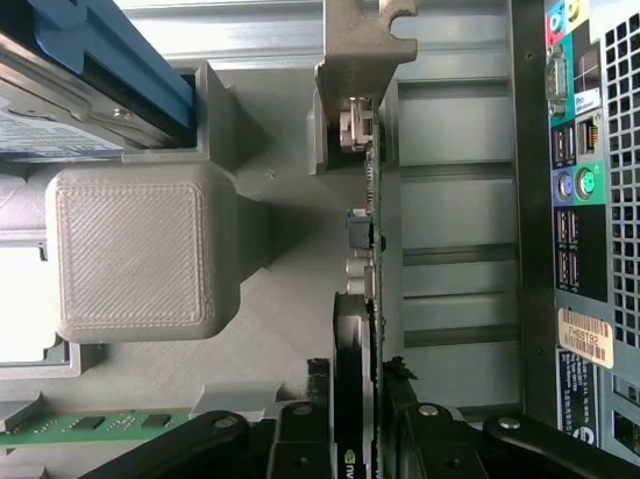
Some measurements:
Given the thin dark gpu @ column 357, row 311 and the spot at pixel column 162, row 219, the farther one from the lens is the thin dark gpu @ column 357, row 311.
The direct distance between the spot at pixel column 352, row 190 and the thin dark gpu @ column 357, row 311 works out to 8.3 cm.
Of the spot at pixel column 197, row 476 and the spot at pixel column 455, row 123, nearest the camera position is the spot at pixel column 197, row 476.
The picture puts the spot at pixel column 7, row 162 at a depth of 19.7 cm.
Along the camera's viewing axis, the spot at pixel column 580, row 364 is 20.5 cm out.
